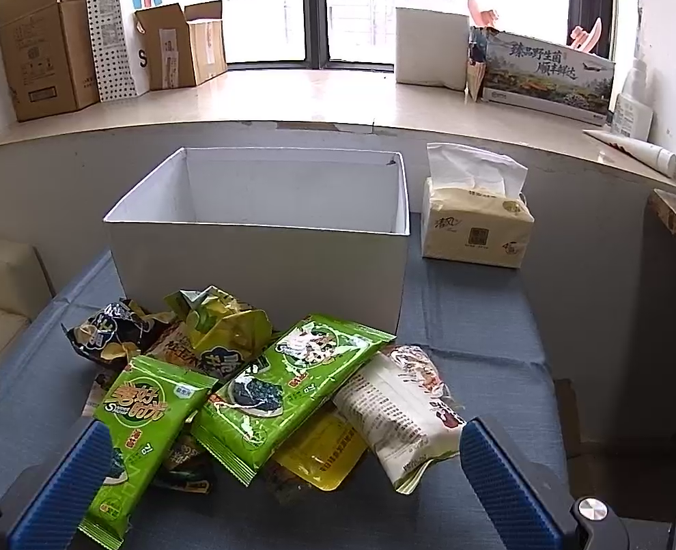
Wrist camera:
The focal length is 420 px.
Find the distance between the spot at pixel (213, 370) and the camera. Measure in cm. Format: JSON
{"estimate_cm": 31.8}

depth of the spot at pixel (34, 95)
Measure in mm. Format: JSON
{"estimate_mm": 760}

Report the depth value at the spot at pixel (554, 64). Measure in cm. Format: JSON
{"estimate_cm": 71.3}

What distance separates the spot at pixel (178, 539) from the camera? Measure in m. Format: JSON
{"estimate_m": 0.236}

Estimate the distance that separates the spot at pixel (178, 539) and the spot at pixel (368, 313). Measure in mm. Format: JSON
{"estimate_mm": 254}

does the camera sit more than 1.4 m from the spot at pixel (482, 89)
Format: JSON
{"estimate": false}

